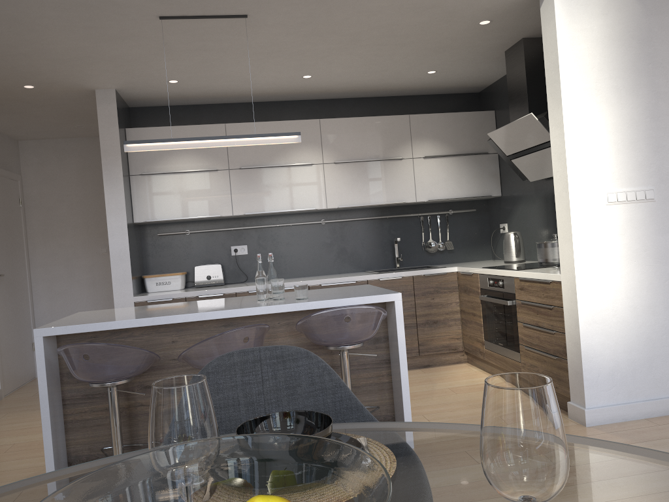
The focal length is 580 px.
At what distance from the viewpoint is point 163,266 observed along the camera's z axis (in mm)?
5210

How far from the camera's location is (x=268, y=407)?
4.67 feet

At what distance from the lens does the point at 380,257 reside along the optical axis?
5529 mm

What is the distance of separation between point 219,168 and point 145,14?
73.0 inches

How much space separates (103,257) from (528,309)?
14.8ft

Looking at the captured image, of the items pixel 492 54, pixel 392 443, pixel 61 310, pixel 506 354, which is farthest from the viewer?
pixel 61 310

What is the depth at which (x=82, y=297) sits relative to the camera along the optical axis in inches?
245

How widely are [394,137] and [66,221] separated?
362 cm

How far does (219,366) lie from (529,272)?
2803 mm

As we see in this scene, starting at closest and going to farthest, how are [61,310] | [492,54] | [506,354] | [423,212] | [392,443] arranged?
[392,443], [506,354], [492,54], [423,212], [61,310]

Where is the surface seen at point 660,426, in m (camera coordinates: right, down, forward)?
(1.78, 0.96, 3.16)

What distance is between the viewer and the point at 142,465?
54 centimetres

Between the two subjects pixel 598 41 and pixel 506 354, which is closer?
pixel 598 41

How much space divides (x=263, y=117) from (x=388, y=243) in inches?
65.4

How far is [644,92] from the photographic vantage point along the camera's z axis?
3316 millimetres

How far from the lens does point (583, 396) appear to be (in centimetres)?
327

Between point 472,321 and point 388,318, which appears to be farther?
point 472,321

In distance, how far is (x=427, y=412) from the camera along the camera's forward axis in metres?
3.75

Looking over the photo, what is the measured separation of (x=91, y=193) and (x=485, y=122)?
4.15 metres

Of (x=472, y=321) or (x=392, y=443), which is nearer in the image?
(x=392, y=443)

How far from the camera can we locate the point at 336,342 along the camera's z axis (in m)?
2.84

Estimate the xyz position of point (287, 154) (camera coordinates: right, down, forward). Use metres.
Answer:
(-0.41, -0.84, 5.07)

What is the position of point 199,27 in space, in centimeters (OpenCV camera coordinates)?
(-81, -134, 348)
